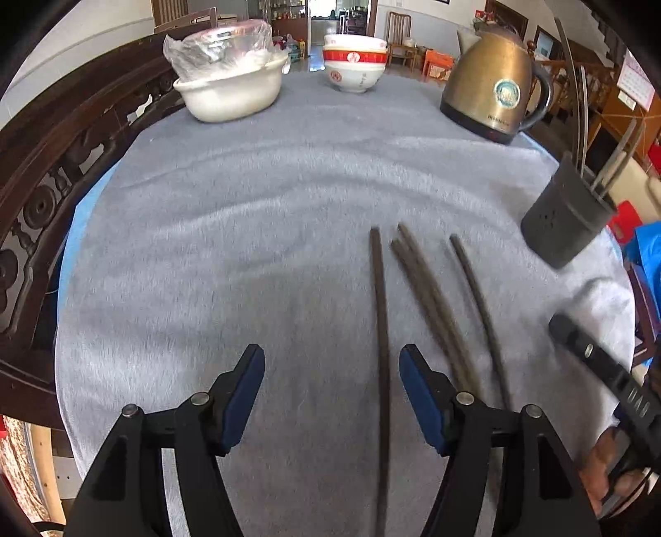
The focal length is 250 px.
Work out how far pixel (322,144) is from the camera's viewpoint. 10.2 in
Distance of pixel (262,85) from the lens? 10.7 in
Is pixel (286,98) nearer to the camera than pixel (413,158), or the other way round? pixel (413,158)
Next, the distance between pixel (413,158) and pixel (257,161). 6.9 in
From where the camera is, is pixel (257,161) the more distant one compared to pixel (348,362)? yes
